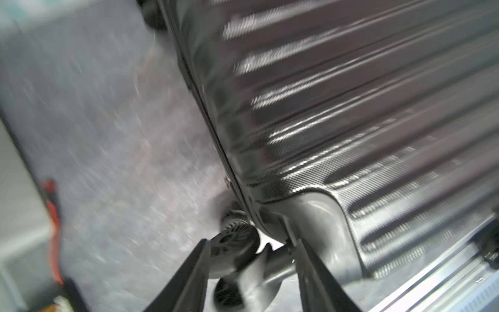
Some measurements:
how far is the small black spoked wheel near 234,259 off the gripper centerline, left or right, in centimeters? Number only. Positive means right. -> -1.0
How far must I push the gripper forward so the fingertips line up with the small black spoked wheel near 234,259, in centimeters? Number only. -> 1.0
